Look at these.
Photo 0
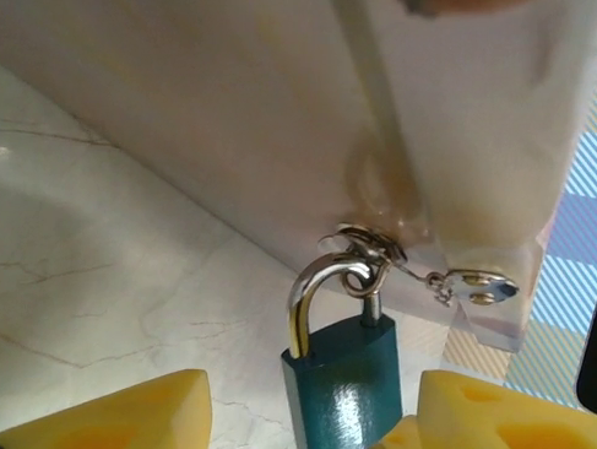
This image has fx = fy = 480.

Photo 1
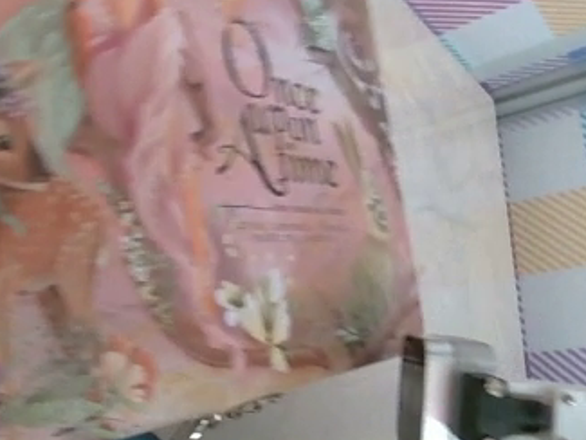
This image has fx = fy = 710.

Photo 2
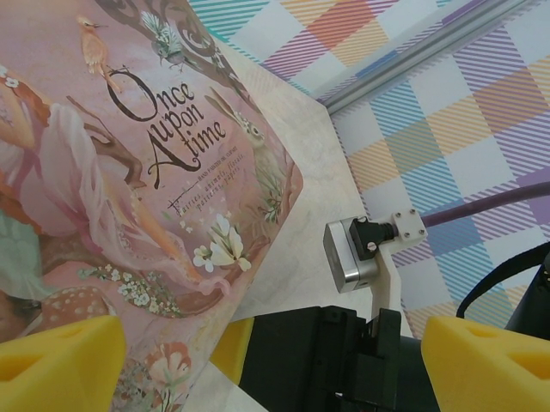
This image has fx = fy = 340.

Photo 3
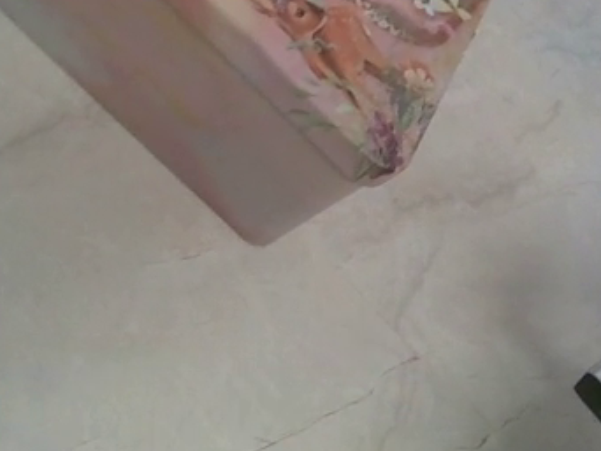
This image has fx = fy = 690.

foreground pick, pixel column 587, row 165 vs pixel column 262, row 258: pixel column 262, row 258
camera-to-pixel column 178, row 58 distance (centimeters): 24
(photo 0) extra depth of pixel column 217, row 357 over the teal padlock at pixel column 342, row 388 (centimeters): 6
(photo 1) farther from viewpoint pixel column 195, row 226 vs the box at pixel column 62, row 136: pixel column 195, row 226
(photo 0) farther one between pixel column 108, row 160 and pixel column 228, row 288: pixel column 228, row 288
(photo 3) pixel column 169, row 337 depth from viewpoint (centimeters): 27
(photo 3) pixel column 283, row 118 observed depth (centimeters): 24
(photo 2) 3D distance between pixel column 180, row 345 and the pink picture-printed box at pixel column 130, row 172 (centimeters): 7
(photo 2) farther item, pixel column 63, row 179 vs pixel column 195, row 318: pixel column 195, row 318
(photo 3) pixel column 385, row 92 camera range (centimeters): 26
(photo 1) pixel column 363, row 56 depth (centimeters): 32
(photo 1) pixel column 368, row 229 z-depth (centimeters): 29
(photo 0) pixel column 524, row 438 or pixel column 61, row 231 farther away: pixel column 61, row 231
